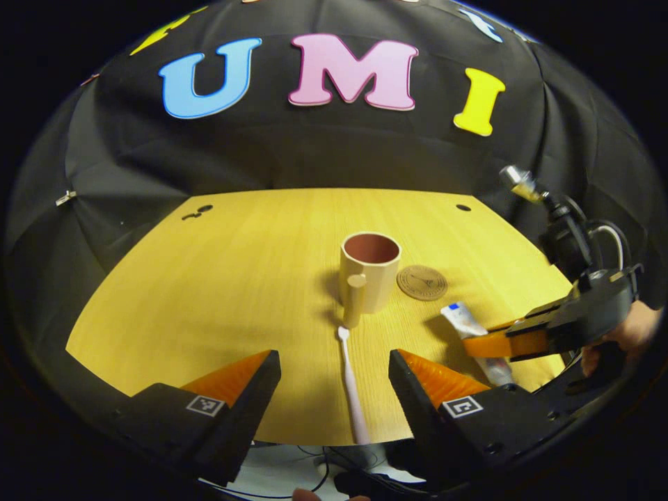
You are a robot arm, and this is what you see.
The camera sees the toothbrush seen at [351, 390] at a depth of 20 centimeters.
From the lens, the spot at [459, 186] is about 69 centimeters away.
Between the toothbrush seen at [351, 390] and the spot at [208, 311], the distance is 24 centimeters.
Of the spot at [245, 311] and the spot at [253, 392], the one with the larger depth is the spot at [245, 311].
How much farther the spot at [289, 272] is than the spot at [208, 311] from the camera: 8 centimeters.
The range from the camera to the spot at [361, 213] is 57 centimeters.
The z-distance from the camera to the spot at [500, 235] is 49 centimeters.
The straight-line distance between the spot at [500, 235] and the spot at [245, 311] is 64 centimeters.
